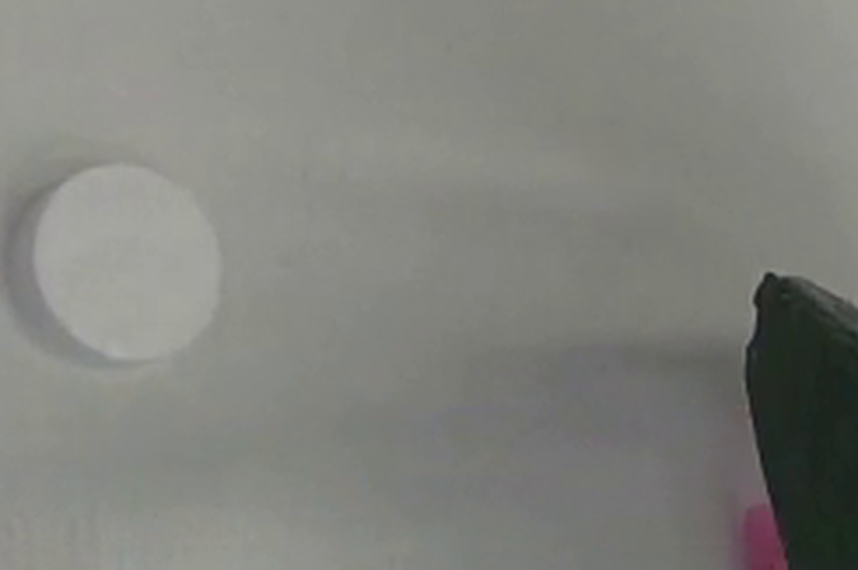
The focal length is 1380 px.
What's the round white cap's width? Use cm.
The round white cap measures 4.1 centimeters across.
